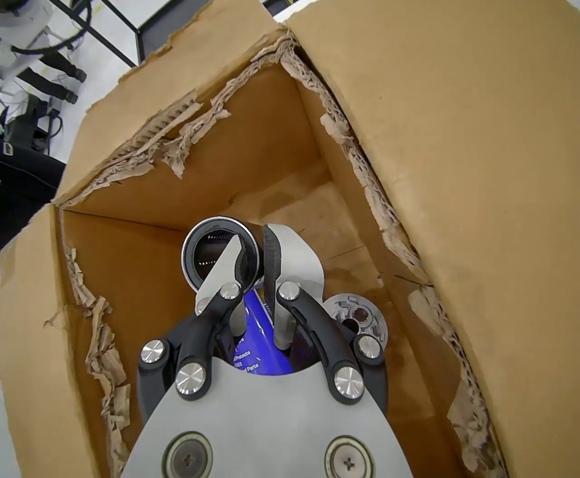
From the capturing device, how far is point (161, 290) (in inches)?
9.70

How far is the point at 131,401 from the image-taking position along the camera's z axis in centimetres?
16.7

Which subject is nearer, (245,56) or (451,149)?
(451,149)

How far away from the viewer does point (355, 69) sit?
3.75 inches

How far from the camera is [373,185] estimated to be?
0.090 meters

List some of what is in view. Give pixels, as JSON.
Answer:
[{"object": "black metal sleeve", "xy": [208, 255]}]

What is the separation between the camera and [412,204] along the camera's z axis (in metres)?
0.082

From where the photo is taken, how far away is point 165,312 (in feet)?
0.782

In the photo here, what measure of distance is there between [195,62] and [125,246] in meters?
0.188

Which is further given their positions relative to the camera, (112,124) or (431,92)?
(112,124)

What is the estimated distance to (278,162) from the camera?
0.231 m

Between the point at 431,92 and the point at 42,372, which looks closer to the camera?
the point at 431,92

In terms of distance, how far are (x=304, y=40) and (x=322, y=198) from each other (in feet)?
0.532

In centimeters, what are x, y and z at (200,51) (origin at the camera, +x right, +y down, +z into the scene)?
(-4.8, -12.6, 14.3)

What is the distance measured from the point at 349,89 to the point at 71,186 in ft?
0.715

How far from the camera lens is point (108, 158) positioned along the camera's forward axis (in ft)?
0.539

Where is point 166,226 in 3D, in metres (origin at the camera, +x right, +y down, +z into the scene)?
(-0.138, -0.013, 0.285)

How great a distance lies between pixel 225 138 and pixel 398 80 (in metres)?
0.126
